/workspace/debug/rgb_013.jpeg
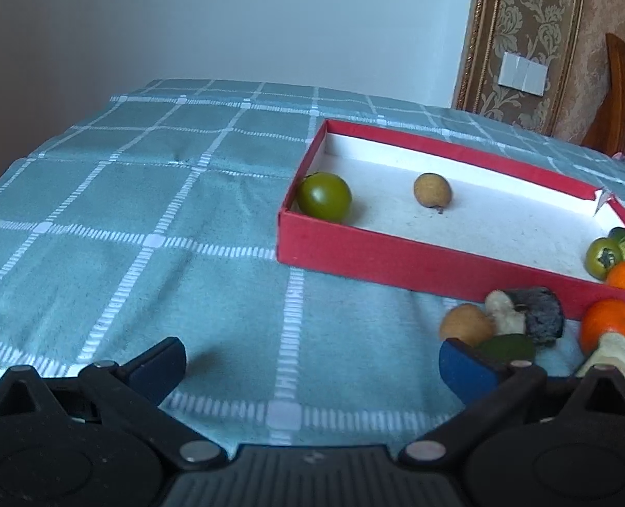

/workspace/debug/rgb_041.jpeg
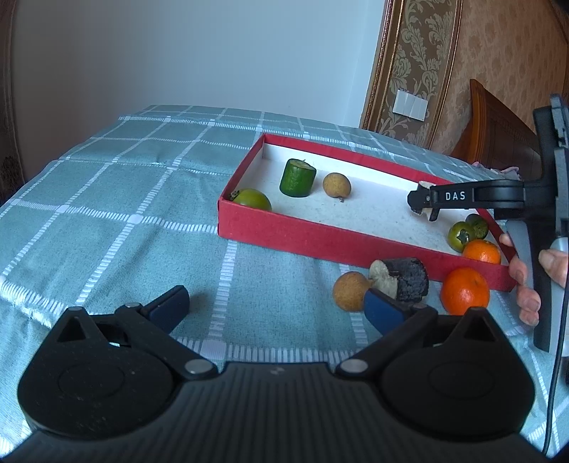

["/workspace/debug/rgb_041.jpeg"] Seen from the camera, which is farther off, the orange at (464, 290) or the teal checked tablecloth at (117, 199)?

the teal checked tablecloth

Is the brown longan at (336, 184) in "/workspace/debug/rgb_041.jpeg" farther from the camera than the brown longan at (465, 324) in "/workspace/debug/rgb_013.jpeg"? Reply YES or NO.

YES

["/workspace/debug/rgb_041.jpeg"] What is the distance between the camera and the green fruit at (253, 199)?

19.7 cm

